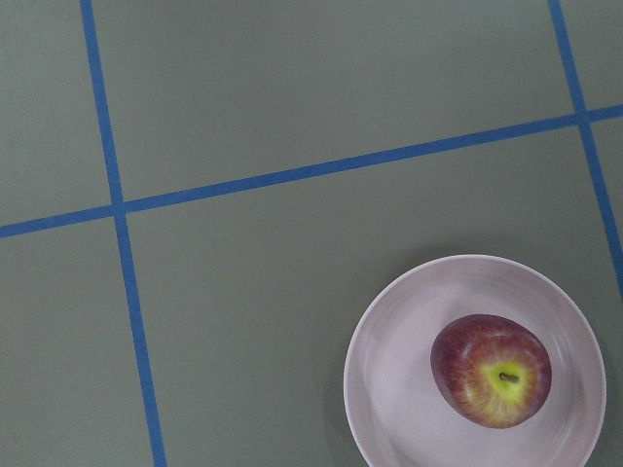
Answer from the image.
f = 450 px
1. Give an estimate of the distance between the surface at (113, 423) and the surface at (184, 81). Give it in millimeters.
296 millimeters.
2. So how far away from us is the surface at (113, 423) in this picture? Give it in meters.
0.373 meters.
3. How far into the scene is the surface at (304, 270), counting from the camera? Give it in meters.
0.380 meters.
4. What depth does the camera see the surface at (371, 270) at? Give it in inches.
14.9 inches.
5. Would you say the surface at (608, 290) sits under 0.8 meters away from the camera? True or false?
True.
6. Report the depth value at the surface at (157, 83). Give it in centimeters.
39.4 centimeters.
